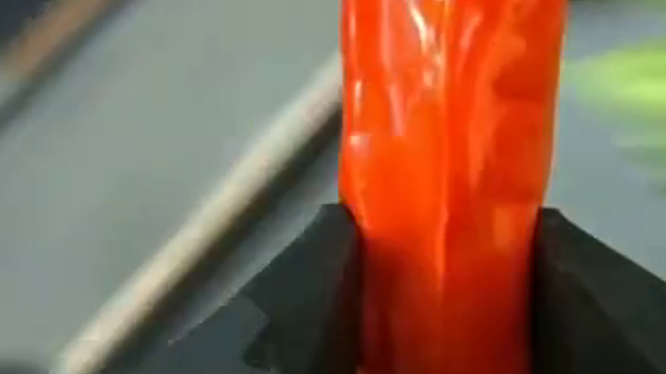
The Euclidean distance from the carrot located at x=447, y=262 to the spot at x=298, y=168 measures 12.7 inches.
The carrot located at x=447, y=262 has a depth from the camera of 3.4 inches.
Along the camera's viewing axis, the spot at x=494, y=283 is 3.5 inches out.
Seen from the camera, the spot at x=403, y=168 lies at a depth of 3.6 inches.
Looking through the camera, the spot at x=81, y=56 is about 63.7 inches away.
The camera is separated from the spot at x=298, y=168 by 16.0 inches.
